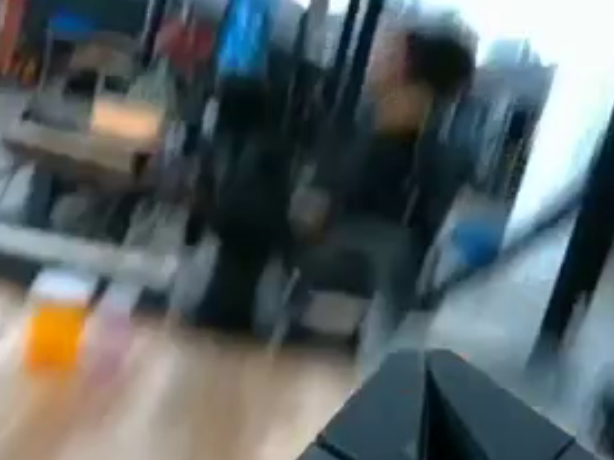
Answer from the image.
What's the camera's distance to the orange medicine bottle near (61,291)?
Around 58.6 centimetres.

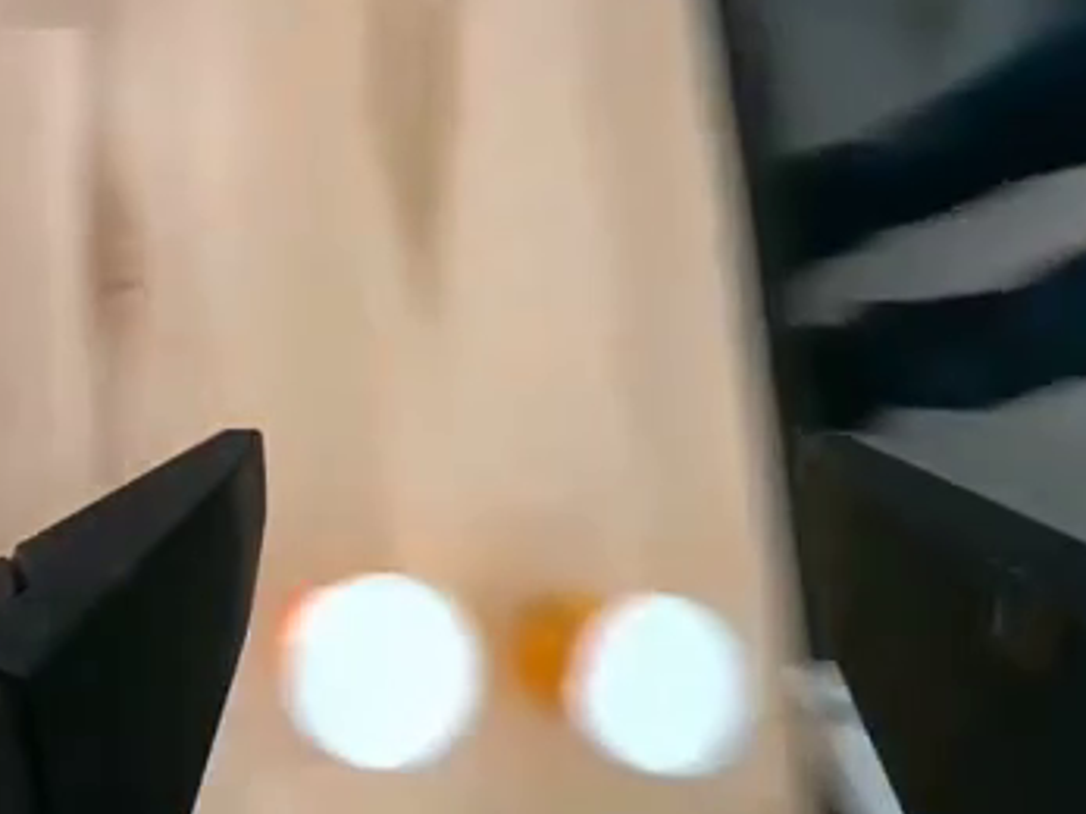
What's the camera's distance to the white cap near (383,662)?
Around 26.3 centimetres.

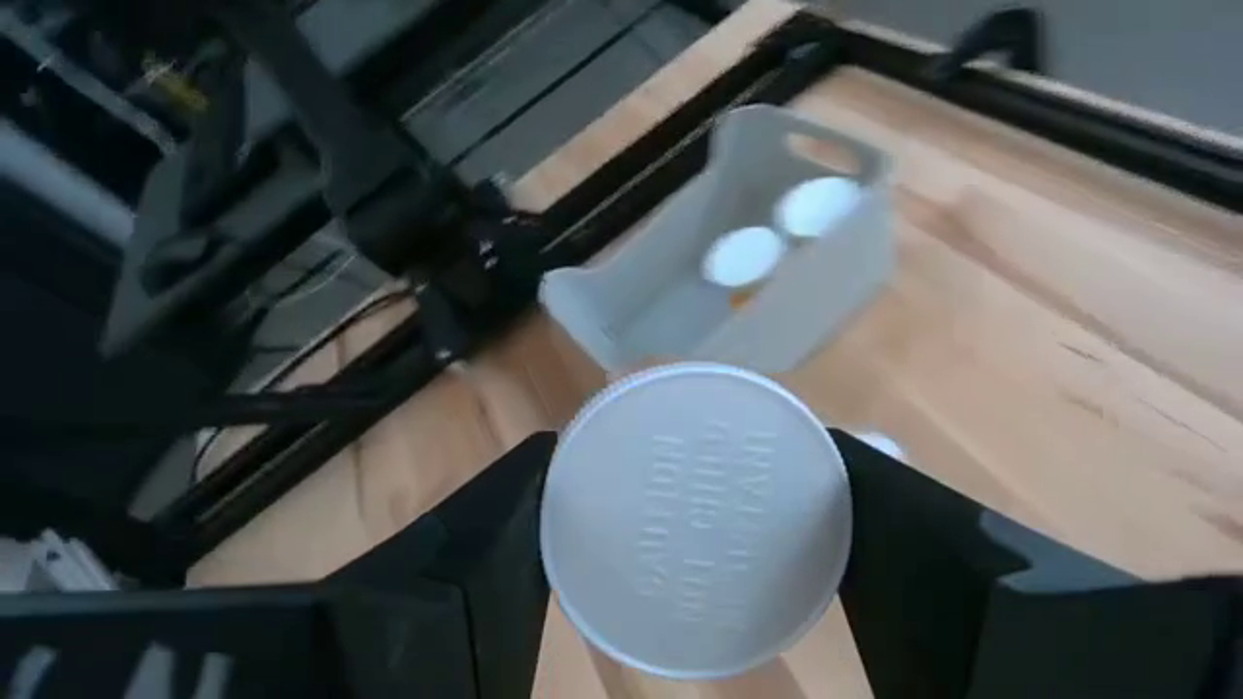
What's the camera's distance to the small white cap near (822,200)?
Around 34.8 centimetres.

